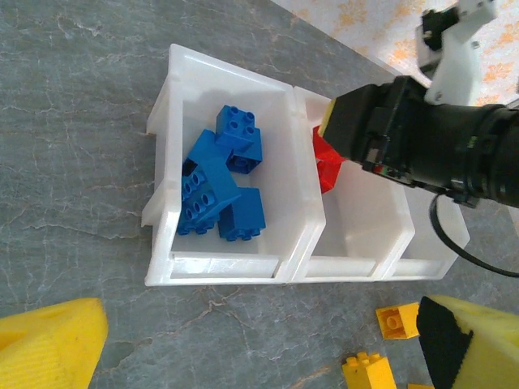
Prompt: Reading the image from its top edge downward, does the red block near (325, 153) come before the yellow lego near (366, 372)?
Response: Yes.

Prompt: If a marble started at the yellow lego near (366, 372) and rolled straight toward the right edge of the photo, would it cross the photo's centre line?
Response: No.

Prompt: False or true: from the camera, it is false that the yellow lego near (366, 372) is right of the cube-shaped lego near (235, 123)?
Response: False.

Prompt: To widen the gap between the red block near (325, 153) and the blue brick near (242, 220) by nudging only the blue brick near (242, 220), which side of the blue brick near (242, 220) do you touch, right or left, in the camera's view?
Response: Right.

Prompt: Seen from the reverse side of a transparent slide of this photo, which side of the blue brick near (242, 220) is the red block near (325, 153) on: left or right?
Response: Left.

